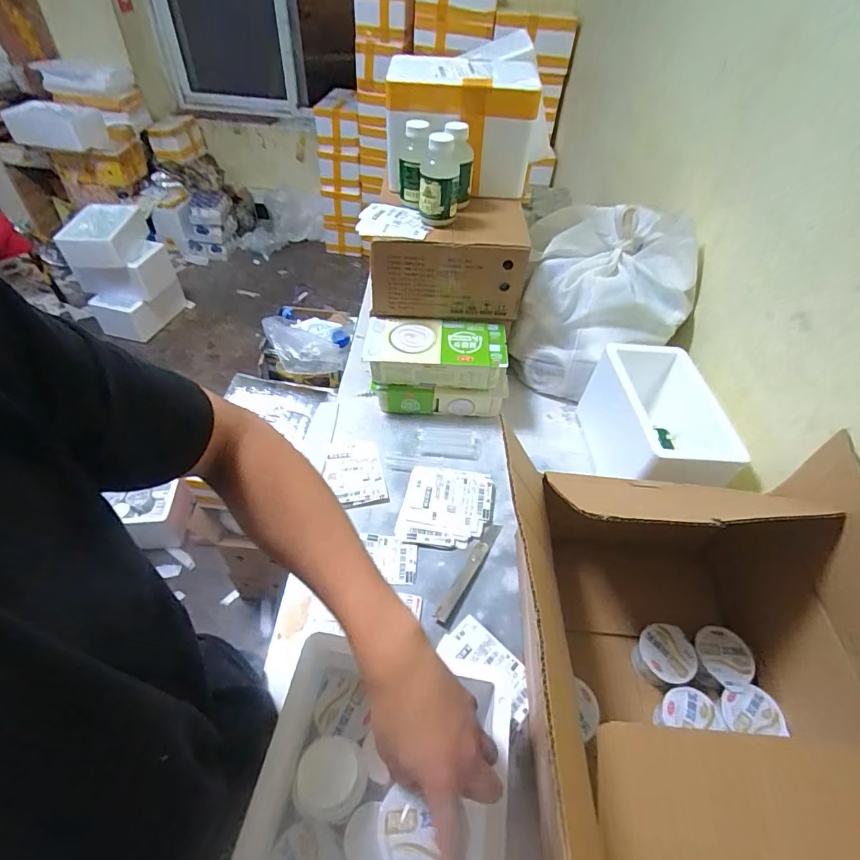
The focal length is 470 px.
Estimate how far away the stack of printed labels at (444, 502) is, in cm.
76.1
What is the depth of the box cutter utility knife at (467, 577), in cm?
68.9
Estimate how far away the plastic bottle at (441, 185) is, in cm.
76.2
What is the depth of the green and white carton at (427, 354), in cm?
85.6
